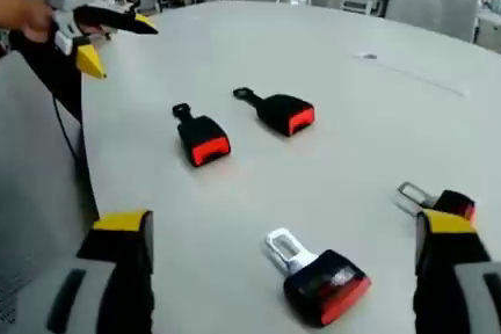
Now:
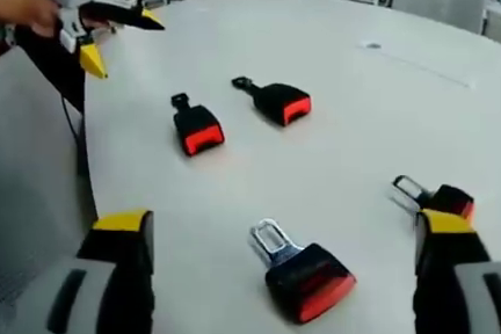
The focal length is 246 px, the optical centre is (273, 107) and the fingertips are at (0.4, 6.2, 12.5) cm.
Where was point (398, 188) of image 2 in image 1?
[403, 194]
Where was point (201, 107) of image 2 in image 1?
[205, 117]
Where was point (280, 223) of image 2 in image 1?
[292, 232]
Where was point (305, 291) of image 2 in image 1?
[323, 296]
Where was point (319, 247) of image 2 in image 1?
[334, 253]
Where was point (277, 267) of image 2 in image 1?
[294, 275]
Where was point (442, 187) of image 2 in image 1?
[444, 192]
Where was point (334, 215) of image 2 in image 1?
[343, 221]
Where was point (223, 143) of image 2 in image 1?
[229, 154]
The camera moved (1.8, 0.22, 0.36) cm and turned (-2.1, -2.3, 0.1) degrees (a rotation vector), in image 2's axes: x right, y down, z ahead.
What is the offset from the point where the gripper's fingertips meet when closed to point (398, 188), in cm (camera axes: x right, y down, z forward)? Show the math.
In image 1: (403, 194)
Lens distortion: too large to triangulate
Estimated depth: about 20.4 cm
Right of the camera: about 12.0 cm
Down from the camera: about 7.8 cm
Offset = (right, down, depth) - fingertips = (12.0, 7.8, 20.4) - (0.4, 6.2, 12.5) = (11.6, 1.6, 7.9) cm
Between the fingers? no
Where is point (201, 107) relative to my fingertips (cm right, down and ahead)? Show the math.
In image 1: (205, 117)
Lens distortion: small
With the camera's turn undone = (205, 117) rotated by (2.1, 2.3, -0.1) degrees = (216, 108)
Shift in x = 216 - 201 = 15 px
Pixels from centre = 216 - 273 = -57 px
Depth = (focal length * move right - pixels from centre * move ahead) / shift = (246 * 1.8 - (-57) * 0.36) / 15 = (442.8 - (-20.52)) / 15 = 463.32 / 15 = 30.9 cm
Right of the camera: about -9.3 cm
Down from the camera: about 0.0 cm
Offset = (right, down, depth) - fingertips = (-9.3, 0.0, 30.9) - (0.4, 6.2, 12.5) = (-9.7, -6.2, 18.4) cm
Between the fingers? no
